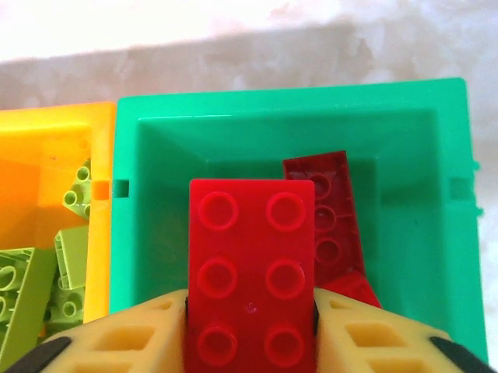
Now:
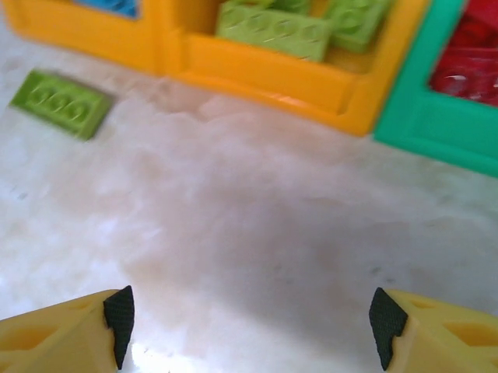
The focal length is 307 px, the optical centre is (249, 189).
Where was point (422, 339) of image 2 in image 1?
on the gripper
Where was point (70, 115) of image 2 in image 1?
out of view
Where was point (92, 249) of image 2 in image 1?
out of view
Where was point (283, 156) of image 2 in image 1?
out of view
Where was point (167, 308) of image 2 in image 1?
out of view
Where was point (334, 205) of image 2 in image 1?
out of view
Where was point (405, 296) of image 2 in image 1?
on the gripper
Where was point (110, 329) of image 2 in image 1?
on the gripper
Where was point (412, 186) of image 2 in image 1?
out of view
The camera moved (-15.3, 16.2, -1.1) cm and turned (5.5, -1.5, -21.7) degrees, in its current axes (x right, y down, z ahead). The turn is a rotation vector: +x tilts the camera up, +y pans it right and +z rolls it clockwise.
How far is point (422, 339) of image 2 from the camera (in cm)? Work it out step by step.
In image 1: it moves with the camera, so can't triangulate
Depth ≈ 7.0 cm
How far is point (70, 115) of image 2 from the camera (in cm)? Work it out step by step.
In image 1: out of view, so can't triangulate
Depth ≈ 20.4 cm
